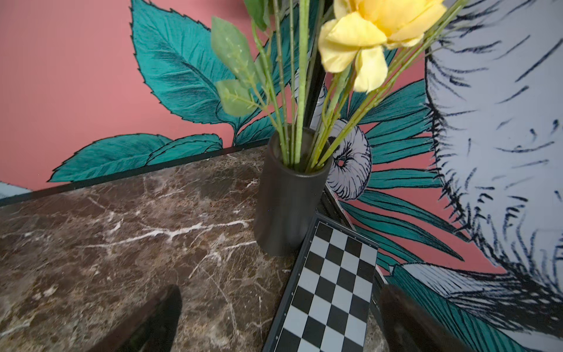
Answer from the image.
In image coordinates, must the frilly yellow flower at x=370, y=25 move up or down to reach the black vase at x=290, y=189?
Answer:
down
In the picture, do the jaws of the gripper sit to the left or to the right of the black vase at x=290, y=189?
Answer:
left
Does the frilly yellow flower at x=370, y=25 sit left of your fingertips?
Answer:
Nope
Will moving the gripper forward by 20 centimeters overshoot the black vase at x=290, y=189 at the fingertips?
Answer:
Yep
